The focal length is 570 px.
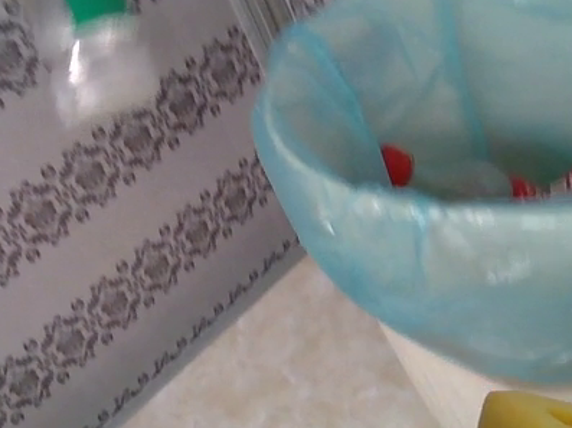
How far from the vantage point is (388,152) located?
0.345 meters

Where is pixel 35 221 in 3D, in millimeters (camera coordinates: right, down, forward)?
(-235, 7, 510)

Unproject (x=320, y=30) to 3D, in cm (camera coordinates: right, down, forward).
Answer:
(1.9, -10.4, 32.6)

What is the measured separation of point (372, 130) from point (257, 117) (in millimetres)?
92

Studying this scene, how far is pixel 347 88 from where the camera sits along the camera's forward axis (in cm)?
32.8

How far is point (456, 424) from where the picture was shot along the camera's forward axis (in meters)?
0.318

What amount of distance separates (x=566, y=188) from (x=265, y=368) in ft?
1.076

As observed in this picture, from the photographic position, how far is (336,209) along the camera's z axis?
20.9 cm

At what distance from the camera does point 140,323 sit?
2.030 feet

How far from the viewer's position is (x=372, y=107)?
13.63 inches

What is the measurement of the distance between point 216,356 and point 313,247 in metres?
0.370

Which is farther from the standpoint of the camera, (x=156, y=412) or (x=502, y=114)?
(x=156, y=412)

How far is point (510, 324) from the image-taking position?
18.6 centimetres

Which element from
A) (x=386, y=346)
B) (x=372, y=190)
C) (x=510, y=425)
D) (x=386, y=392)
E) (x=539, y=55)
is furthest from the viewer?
(x=386, y=346)

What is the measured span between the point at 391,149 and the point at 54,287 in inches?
14.47

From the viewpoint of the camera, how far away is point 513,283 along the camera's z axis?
0.577 ft

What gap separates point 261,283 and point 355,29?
413 millimetres

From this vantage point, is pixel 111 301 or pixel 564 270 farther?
pixel 111 301

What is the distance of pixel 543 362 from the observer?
192 millimetres

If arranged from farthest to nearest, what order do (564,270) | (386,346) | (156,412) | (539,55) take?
(156,412) → (386,346) → (539,55) → (564,270)

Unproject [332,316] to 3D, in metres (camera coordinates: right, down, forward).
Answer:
(0.044, 0.099, 0.562)

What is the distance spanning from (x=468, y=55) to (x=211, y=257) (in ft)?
1.253
